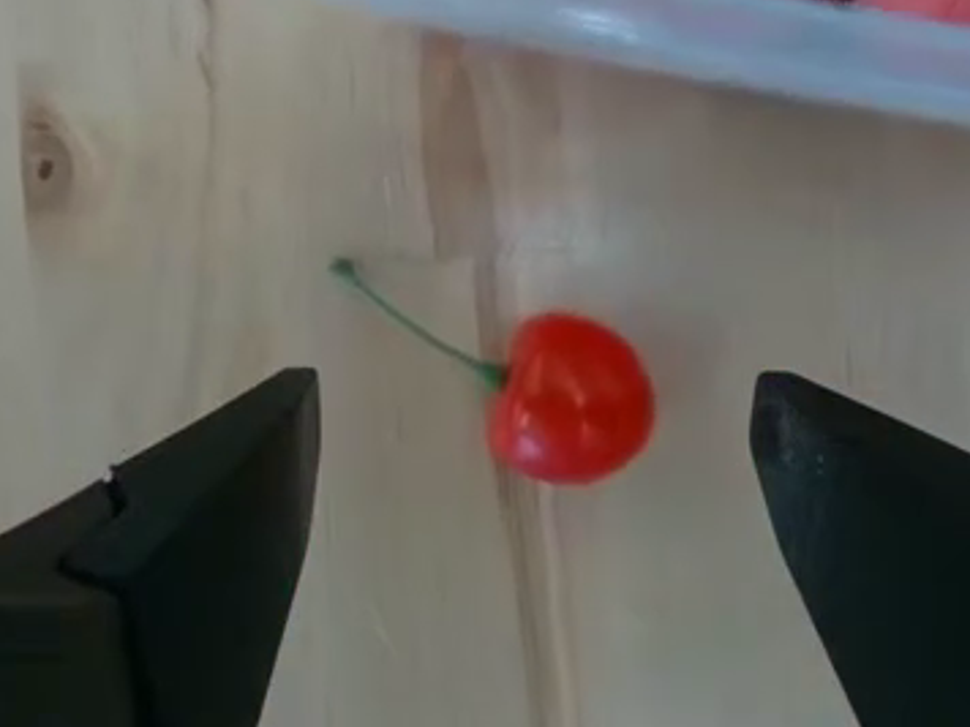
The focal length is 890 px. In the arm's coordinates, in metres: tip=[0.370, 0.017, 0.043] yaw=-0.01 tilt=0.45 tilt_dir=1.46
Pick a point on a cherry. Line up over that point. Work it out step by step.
Cherry: at (570, 398)
Where the gripper would land: (525, 396)
Error right in the picture ~ 0.007 m
Error up in the picture ~ -0.001 m
Picture right, in the arm's axes = (cos(yaw), sin(yaw)) = (cos(-0.01), sin(-0.01)) = (1.000, -0.010)
Picture up, in the arm's axes = (-sin(yaw), cos(yaw)) = (0.010, 1.000)
Move = error right * picture right + error up * picture up = 0.007 * (1.000, -0.010) + (-0.001) * (0.010, 1.000) = (0.007, -0.001) m
Goal = tip + move = (0.370, 0.017) + (0.007, -0.001) = (0.377, 0.016) m
Distance to move = sqrt(0.007**2 + (-0.001)**2) = 0.007 m
Lined up already (within 0.02 m)? 0.007 < 0.02, so yes
